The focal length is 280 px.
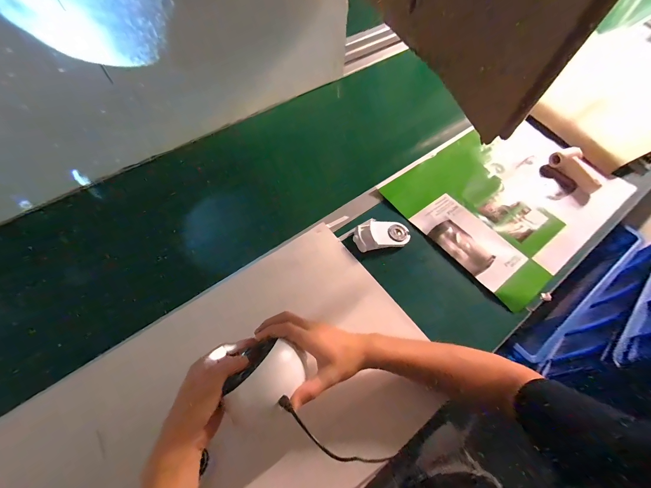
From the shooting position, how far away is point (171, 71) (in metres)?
0.633

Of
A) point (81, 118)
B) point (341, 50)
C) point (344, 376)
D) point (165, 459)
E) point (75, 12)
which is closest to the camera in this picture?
point (165, 459)

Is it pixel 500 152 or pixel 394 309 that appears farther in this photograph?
pixel 500 152

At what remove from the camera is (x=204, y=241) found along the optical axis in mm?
847

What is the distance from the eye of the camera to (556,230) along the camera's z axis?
0.624 metres

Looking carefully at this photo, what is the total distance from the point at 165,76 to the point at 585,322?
4.691 feet

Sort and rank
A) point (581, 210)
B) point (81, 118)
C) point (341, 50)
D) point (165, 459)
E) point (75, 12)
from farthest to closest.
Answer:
1. point (341, 50)
2. point (581, 210)
3. point (81, 118)
4. point (75, 12)
5. point (165, 459)

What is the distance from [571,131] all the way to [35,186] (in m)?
1.286

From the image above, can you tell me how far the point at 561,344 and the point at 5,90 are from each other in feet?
5.132

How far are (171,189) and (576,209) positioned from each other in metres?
1.010

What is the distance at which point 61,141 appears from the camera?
59.6cm

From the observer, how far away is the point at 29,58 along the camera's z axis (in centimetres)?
49.1

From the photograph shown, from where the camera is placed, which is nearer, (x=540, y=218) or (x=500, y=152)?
(x=540, y=218)

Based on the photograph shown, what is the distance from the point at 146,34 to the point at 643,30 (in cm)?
234.0

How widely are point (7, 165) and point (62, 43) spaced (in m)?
0.284

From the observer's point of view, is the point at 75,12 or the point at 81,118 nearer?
the point at 75,12

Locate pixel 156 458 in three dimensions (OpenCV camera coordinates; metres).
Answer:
(-0.171, 0.217, 0.286)

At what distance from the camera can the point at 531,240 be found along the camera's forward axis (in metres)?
0.602

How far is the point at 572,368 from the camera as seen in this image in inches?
34.22

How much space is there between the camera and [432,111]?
30.15 inches

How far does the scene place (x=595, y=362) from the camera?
0.819 meters

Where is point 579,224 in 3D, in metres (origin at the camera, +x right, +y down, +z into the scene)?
(0.610, -0.047, 0.679)

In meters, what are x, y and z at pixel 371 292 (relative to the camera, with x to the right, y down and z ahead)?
(0.087, 0.091, 0.534)
